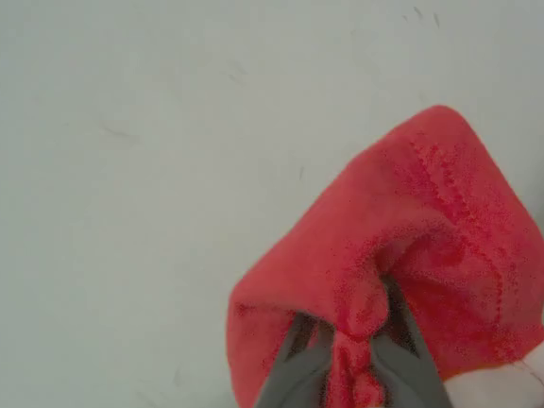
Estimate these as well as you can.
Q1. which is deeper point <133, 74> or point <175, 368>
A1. That would be point <175, 368>.

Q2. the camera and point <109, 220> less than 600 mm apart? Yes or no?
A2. yes

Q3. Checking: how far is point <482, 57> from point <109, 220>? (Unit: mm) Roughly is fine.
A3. The distance is about 383 mm.

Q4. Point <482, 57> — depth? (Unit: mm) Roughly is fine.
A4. 458 mm from the camera.

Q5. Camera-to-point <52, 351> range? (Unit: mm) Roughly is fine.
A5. It's 431 mm away.

